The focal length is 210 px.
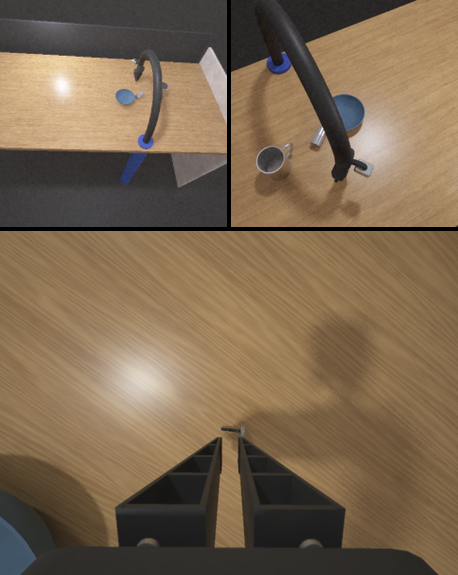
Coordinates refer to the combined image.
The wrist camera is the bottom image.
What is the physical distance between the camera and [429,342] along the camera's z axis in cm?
13.9

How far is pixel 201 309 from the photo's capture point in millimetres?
135

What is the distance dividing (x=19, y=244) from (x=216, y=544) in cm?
24.4

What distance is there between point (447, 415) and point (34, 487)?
307 millimetres

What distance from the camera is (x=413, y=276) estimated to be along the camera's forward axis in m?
0.13

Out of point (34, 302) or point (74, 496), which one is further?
point (74, 496)

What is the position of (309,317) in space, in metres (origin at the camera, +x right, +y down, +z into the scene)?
(0.053, -0.056, 0.136)

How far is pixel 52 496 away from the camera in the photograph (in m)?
0.15

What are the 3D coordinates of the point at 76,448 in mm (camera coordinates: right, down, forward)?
(-111, 33, 149)

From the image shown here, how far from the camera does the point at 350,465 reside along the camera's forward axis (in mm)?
153

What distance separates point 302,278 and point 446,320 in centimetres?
10.1

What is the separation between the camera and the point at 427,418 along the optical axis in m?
0.15

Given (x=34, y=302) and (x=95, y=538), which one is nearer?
(x=34, y=302)

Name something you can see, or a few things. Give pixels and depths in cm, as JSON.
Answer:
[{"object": "bolt", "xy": [234, 430], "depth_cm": 14.2}]

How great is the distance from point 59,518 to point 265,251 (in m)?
0.24

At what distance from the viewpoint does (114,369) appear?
140mm

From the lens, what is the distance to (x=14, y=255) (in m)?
0.13
